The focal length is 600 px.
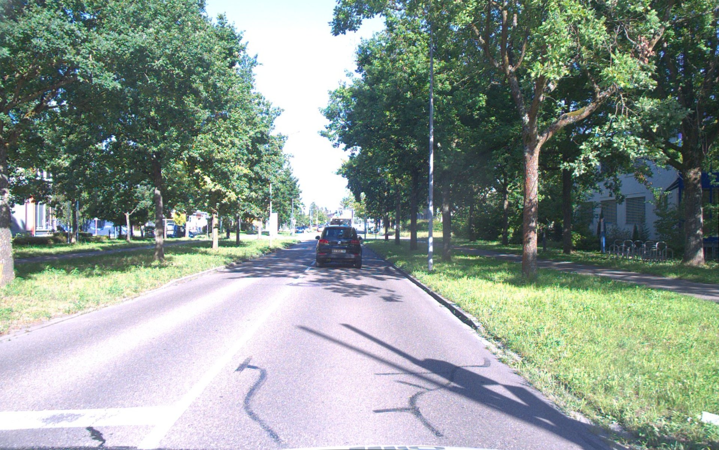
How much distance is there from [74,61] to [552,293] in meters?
10.2

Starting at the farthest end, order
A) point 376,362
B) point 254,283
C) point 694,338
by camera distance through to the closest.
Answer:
point 254,283 → point 694,338 → point 376,362

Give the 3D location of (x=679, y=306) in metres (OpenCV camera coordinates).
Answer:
(5.28, 1.37, 10.15)

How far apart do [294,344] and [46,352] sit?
3.22 meters

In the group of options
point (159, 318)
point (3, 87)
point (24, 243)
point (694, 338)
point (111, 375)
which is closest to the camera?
point (111, 375)

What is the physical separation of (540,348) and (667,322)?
9.39 feet

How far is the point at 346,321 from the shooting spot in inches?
404

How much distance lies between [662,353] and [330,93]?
21966mm

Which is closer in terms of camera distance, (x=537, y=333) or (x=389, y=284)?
(x=537, y=333)

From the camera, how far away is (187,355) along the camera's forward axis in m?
7.34

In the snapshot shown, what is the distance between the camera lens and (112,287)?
15386 millimetres

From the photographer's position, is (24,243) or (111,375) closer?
(111,375)

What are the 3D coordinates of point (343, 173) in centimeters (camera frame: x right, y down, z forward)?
(-188, -396, 5192)

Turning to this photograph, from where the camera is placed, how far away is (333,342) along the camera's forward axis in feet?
27.4

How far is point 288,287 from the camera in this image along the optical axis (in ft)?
53.8

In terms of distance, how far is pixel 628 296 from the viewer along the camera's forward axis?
492 inches

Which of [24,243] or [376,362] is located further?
[24,243]

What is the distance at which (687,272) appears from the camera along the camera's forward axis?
1935 centimetres

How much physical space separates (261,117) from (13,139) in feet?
80.8

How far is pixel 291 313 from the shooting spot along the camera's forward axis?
1120 centimetres

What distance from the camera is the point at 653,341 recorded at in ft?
26.5

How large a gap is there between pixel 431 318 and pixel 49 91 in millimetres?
10002

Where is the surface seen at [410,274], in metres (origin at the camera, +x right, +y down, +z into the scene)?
(1.56, 1.73, 20.69)
